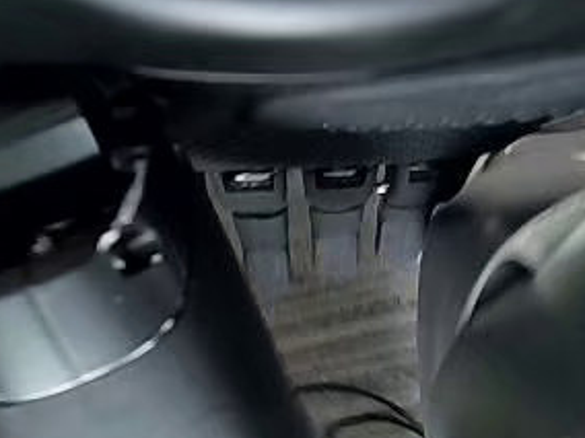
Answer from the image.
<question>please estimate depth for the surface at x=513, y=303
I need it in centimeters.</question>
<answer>Estimated at 10.6 cm.</answer>
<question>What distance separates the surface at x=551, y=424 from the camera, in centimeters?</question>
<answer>It's about 8.8 cm away.</answer>
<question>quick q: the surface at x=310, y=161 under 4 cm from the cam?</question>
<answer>no</answer>
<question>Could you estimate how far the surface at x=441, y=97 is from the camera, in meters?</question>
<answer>It's 0.065 m away.</answer>
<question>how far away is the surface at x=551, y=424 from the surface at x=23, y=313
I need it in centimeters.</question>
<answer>7.4 cm</answer>
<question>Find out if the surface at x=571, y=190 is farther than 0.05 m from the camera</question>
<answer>yes</answer>
